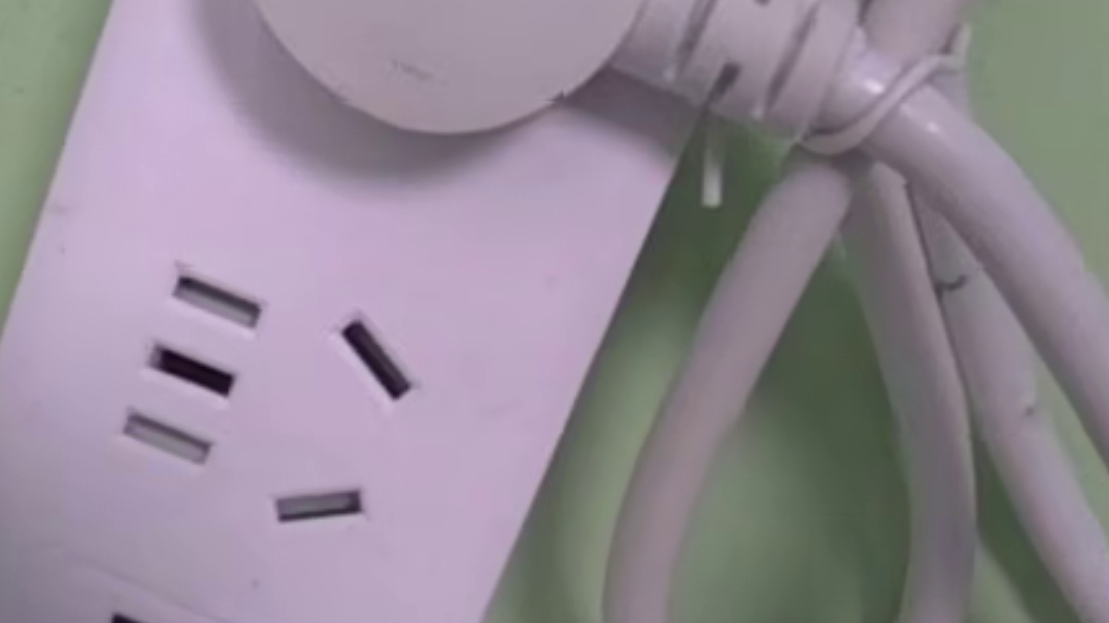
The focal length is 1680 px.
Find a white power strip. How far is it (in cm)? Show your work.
Location: (310, 312)
Opposite edges: (20, 291), (544, 468)
Size in the image = √((544 − 20)² + (468 − 291)²) = 553 px
Real size ≈ 4.9 cm
Distance from the camera = focal length × real size ÷ size in the image = 1680 × 4.9 ÷ 553 = 14.9 cm
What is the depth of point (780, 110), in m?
0.13
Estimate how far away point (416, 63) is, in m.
0.12
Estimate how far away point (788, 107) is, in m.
0.13
